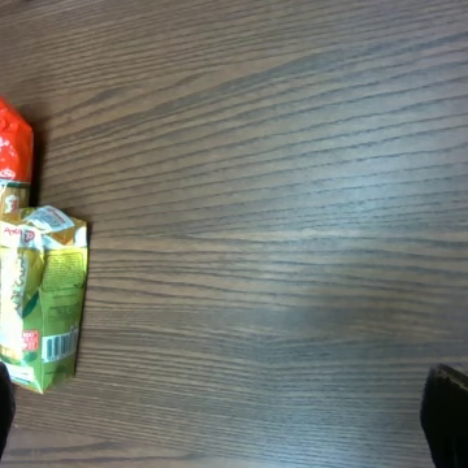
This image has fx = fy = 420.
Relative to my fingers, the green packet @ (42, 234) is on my left.
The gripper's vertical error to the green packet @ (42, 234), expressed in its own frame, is 6.0 centimetres down.
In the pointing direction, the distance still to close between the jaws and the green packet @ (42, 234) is 20.9 centimetres.
